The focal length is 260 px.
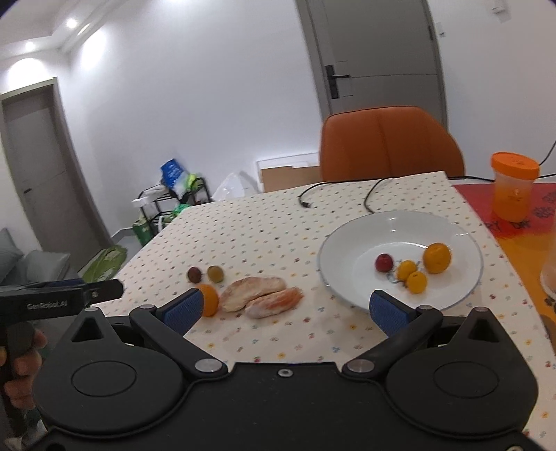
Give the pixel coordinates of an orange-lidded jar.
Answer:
(513, 191)

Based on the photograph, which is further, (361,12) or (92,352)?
(361,12)

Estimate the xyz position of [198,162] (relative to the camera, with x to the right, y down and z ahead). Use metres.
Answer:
(-0.702, -0.538, 1.981)

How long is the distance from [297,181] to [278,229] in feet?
4.52

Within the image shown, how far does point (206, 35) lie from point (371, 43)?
115.6 centimetres

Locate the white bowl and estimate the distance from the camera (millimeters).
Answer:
(354, 257), 348 millimeters

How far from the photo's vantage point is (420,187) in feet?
1.68

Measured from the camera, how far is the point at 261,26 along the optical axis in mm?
1366

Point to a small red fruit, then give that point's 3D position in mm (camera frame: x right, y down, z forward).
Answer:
(384, 263), at (124, 43, 308)

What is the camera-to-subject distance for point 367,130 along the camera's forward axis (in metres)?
0.70

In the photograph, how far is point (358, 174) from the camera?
680mm

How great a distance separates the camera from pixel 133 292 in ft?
1.29

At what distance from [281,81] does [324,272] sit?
1.65 meters

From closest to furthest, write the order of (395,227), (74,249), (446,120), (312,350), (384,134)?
(312,350)
(395,227)
(384,134)
(446,120)
(74,249)

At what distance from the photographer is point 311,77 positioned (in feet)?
4.97

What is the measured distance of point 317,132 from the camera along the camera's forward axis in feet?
5.61

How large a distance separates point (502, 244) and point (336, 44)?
1610 millimetres

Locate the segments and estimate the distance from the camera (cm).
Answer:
[252, 290], 32.7 cm

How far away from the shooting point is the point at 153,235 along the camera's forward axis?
219.3cm

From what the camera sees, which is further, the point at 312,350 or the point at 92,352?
the point at 312,350

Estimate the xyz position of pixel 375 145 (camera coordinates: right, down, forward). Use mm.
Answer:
(265, -246, 707)
